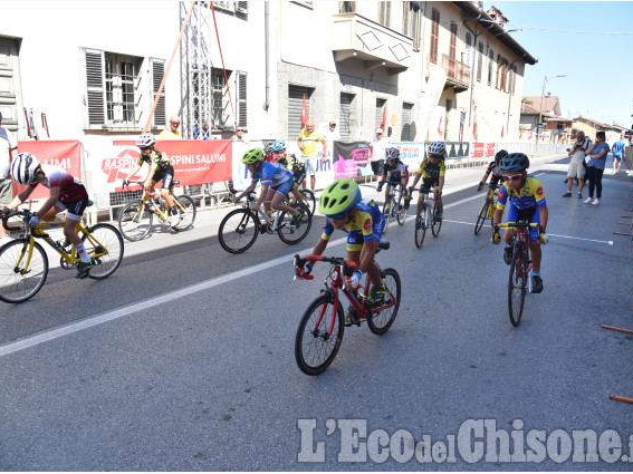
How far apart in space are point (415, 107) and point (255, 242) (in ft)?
72.7

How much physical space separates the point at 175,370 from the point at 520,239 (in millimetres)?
3634

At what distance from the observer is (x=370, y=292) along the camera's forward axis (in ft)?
14.7

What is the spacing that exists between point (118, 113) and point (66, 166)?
12.1 ft

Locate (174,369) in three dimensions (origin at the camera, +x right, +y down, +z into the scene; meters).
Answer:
(-1.13, 1.06, 3.91)

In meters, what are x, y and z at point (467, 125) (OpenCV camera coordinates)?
(10.87, -8.06, 35.36)

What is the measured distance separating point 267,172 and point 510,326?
175 inches

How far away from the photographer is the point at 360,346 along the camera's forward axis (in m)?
4.51

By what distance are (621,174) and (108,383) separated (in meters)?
29.7

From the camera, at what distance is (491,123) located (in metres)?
39.9

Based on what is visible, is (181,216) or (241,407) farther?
(181,216)

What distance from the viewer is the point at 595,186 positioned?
46.2 ft

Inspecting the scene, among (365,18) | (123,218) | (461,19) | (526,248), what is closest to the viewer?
(526,248)

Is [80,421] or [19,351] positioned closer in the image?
[80,421]

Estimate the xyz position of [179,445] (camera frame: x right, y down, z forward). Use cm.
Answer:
(-84, 128, 298)

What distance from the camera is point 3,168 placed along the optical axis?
777 cm

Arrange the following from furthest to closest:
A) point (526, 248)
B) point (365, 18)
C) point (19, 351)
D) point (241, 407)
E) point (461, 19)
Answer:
point (461, 19)
point (365, 18)
point (526, 248)
point (19, 351)
point (241, 407)

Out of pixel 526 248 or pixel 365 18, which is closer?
pixel 526 248

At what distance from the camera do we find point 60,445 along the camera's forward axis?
296 centimetres

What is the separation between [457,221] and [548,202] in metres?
4.75

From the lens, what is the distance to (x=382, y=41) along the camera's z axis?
21.6 m

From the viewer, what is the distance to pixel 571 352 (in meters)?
4.43

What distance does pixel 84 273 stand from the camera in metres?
5.95
